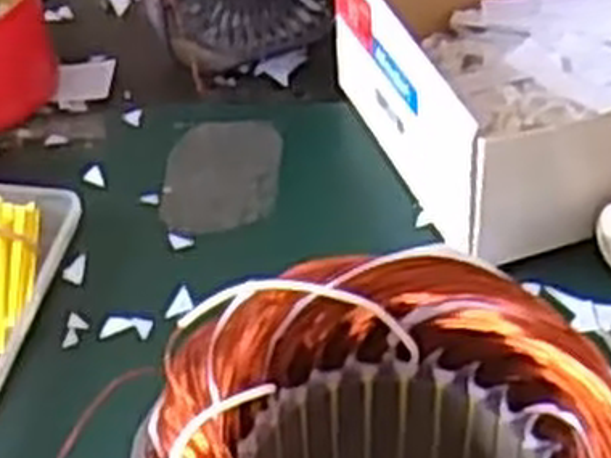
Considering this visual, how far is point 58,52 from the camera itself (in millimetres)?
739

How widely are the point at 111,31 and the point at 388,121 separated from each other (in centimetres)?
22.0

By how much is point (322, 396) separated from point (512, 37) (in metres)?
0.329

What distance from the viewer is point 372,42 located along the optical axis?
23.94 inches

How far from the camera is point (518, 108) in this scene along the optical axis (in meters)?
0.599

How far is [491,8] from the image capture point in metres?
0.672

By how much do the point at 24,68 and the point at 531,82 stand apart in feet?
0.910

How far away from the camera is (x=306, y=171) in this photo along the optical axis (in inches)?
24.97

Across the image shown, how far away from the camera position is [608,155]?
1.836 feet

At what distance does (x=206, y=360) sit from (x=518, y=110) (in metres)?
0.306

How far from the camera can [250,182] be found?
0.628 metres

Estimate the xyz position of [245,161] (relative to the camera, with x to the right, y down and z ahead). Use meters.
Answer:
(-0.031, -0.035, 0.640)

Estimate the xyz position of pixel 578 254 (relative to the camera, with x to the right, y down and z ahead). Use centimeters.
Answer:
(12.5, 1.2, 56.8)

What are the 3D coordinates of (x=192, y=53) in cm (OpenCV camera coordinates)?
(-6.2, -9.5, 66.9)

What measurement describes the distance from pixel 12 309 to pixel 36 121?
0.537 ft

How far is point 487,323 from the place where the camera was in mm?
359

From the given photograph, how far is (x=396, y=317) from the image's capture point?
364 mm
